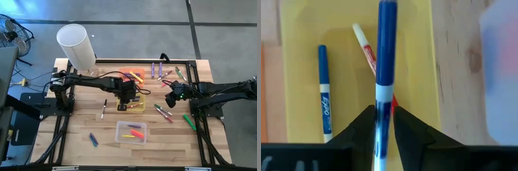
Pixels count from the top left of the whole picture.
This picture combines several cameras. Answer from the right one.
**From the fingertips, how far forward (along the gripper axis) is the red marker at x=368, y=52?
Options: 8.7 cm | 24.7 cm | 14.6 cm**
8.7 cm

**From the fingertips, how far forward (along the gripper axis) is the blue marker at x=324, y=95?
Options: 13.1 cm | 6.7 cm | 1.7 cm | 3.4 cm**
6.7 cm

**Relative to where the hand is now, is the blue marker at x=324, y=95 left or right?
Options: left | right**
left

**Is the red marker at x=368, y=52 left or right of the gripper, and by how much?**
left: 1.6 cm

